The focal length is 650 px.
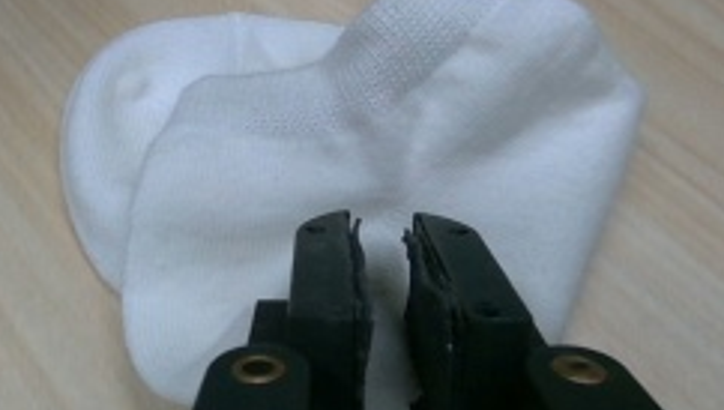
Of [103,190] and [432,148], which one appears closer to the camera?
[432,148]

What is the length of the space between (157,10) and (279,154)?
70mm

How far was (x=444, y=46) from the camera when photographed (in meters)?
0.095

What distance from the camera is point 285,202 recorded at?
0.098 metres

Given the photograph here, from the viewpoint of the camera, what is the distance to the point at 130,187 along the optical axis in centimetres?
11.5

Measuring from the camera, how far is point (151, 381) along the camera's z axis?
0.098m

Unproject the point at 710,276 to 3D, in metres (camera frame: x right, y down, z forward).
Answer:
(0.065, 0.014, 0.125)

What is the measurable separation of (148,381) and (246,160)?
37 millimetres

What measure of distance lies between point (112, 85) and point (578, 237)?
92 millimetres

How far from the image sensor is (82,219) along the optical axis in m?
0.121

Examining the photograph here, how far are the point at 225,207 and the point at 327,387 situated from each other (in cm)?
3.6

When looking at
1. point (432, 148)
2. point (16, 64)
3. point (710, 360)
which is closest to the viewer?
point (432, 148)

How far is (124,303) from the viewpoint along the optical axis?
10.4 centimetres

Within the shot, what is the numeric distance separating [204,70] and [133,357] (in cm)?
5.6

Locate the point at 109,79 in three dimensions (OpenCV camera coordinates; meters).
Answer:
(-0.052, -0.026, 0.131)

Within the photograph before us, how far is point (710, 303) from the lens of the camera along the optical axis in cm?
12.2

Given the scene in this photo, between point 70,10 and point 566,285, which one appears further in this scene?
point 70,10

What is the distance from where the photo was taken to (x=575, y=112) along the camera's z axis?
0.329ft

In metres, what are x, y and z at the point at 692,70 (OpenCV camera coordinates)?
(0.073, -0.030, 0.149)

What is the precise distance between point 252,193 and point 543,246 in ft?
0.144

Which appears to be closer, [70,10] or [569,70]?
[569,70]

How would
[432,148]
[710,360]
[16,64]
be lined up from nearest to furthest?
[432,148] < [710,360] < [16,64]

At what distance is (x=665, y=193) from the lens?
0.133 meters
